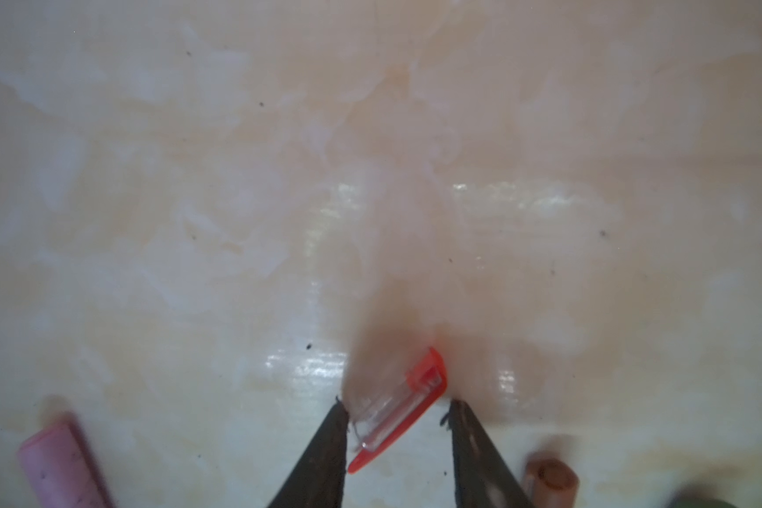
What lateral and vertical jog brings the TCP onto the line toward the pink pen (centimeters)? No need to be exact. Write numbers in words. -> Left by twelve centimetres, down by two centimetres.
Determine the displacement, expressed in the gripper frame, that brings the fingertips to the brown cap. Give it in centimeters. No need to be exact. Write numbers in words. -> Right by five centimetres, down by one centimetre, back by one centimetre.
